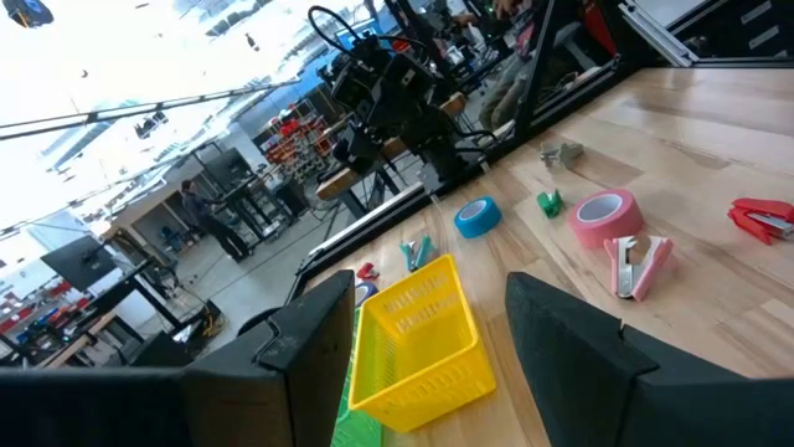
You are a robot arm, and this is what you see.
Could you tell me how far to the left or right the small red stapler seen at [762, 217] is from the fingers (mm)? 244 millimeters right
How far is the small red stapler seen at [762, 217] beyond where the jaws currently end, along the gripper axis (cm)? ~16.9 centimeters
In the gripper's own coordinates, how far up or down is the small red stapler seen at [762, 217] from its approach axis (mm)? 34 millimeters down
